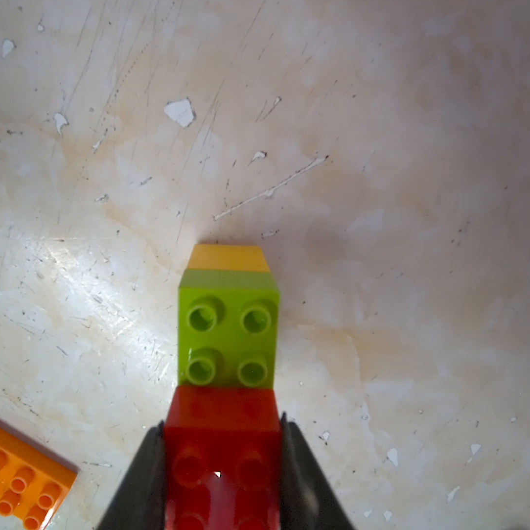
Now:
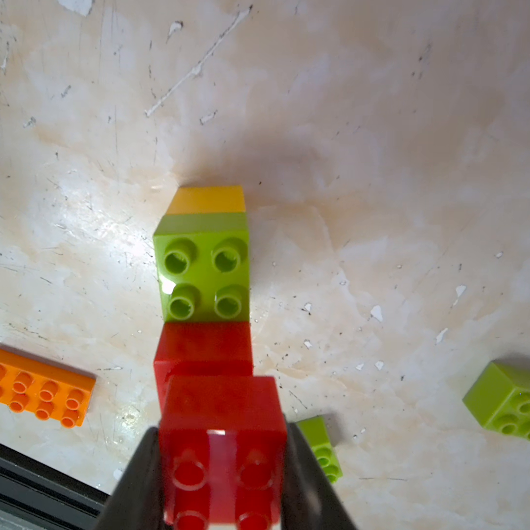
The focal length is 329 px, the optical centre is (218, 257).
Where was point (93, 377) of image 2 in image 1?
[76, 470]
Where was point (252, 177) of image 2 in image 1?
[297, 295]
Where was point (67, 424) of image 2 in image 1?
[30, 525]
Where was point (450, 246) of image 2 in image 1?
[470, 401]
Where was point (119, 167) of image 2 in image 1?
[175, 258]
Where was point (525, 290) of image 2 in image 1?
out of view
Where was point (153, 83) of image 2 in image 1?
[228, 194]
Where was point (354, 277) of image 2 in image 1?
[376, 413]
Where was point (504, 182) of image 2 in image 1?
[521, 351]
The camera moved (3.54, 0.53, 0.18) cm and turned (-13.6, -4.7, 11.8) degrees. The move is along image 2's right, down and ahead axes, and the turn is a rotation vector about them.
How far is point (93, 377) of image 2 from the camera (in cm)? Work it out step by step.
Match in image 1: (76, 470)
Lens distortion: small, but non-square pixels can throw off triangulation
Depth by eye ~ 20.8 cm
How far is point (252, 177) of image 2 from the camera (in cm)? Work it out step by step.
Match in image 1: (297, 295)
Lens distortion: small, but non-square pixels can throw off triangulation
Depth by eye ~ 15.6 cm
